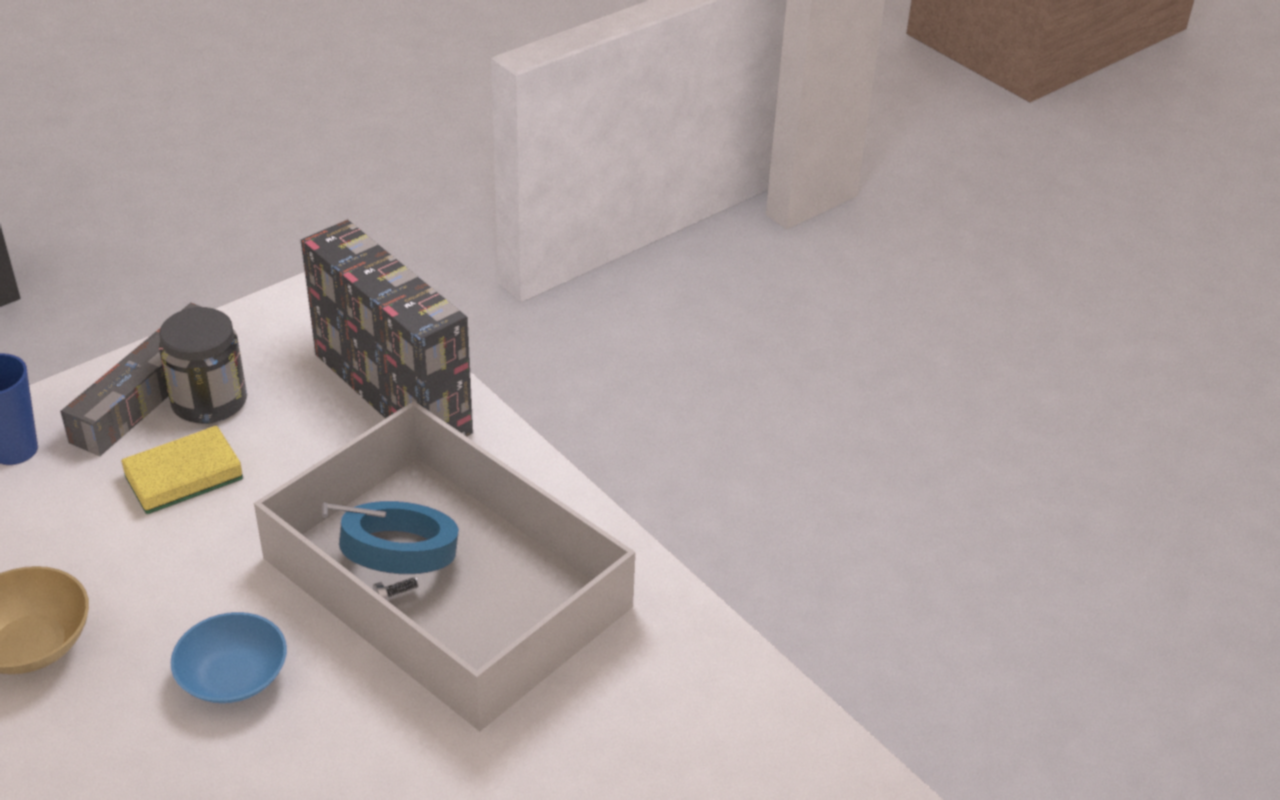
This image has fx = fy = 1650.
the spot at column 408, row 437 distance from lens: 5.5 feet
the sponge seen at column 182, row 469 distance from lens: 5.4 feet
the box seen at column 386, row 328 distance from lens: 5.4 feet
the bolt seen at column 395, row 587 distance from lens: 5.1 feet
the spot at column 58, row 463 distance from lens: 5.5 feet
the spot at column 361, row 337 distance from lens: 5.6 feet
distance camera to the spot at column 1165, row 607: 7.8 feet
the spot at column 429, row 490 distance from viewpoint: 5.5 feet
